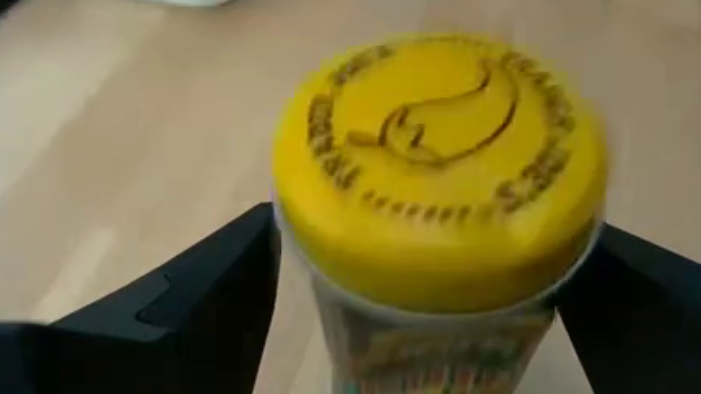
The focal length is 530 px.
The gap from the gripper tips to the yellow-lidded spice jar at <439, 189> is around 4.6 cm.
